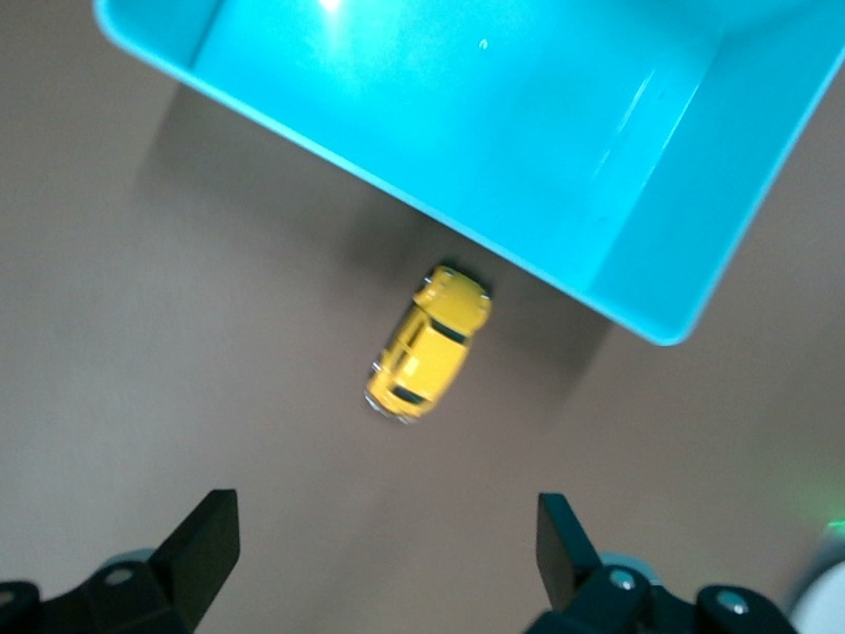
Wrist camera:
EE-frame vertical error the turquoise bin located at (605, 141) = Up: 6 inches
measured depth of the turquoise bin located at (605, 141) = 14 inches
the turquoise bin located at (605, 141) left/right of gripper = Right
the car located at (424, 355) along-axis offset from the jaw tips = 7 inches
